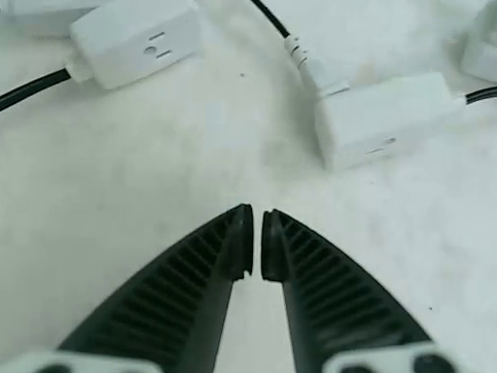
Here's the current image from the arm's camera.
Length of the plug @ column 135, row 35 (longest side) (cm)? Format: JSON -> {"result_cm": 5.1}
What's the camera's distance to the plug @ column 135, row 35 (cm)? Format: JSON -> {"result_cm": 18.8}
